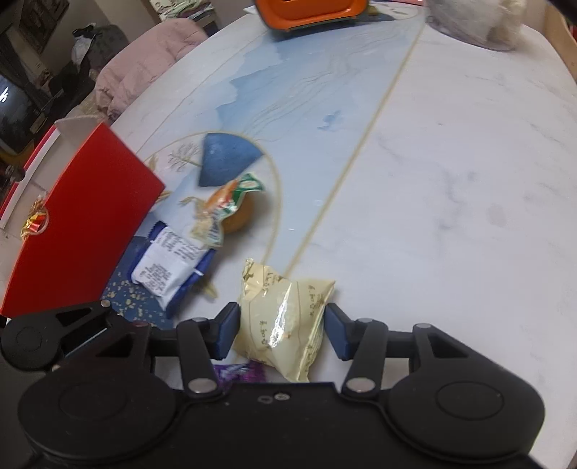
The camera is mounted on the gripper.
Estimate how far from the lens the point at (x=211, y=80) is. 0.354 metres.
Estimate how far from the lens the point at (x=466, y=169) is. 0.181 metres.
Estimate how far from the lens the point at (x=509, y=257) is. 0.144 metres.
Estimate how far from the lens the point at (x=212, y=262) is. 0.213 metres.
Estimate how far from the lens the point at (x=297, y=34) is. 0.359 metres.
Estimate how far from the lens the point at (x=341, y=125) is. 0.236 metres.
